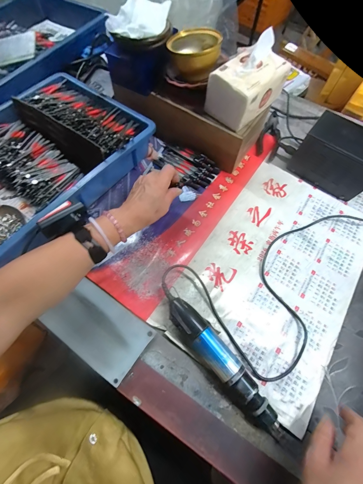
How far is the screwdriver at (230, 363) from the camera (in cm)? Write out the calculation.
Opposite edges: (169, 299), (283, 434)
Physical span across the line of sight ≈ 25.8 cm
Span in pixels = √((283 - 169)² + (434 - 299)²) = 177 px
Focal length ≈ 240 px
Distance from the camera = focal length × physical span / span in pixels = 240 × 25.8 / 177 = 35.0 cm
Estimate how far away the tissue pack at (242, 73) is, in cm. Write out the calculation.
Opposite edges: (208, 115), (281, 57)
Physical span across the line of sight ≈ 17.2 cm
Span in pixels = √((281 - 208)² + (115 - 57)²) = 93 px
Distance from the camera = focal length × physical span / span in pixels = 240 × 17.2 / 93 = 44.4 cm
